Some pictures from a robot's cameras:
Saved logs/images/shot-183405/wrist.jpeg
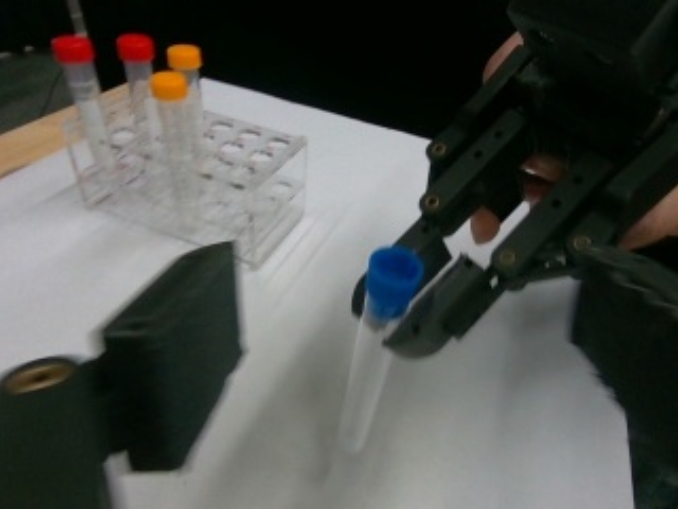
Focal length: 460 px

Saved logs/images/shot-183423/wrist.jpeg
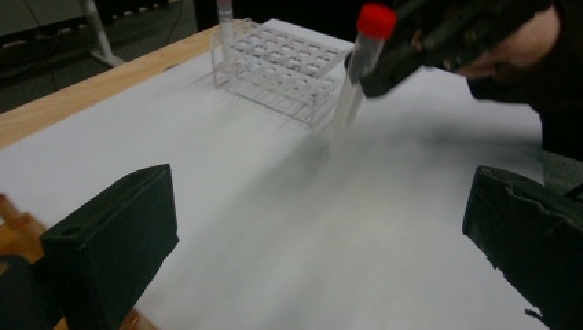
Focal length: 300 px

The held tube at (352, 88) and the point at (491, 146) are 265 millimetres apart.
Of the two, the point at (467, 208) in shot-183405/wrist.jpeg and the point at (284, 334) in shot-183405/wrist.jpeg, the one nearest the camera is the point at (467, 208) in shot-183405/wrist.jpeg.
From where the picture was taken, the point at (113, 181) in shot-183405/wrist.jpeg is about 348 millimetres away.
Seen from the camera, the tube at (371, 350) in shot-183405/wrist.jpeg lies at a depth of 167 millimetres.
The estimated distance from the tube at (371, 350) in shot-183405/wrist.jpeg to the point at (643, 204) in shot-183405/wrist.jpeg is 101 millimetres.
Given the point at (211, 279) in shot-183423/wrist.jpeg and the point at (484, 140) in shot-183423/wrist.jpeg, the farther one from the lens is the point at (484, 140) in shot-183423/wrist.jpeg.
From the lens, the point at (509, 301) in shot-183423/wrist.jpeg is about 232 millimetres away.
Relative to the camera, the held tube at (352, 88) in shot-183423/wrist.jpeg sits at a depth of 210 millimetres.
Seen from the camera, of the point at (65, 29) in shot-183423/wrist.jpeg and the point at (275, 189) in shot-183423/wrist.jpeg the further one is the point at (65, 29) in shot-183423/wrist.jpeg.
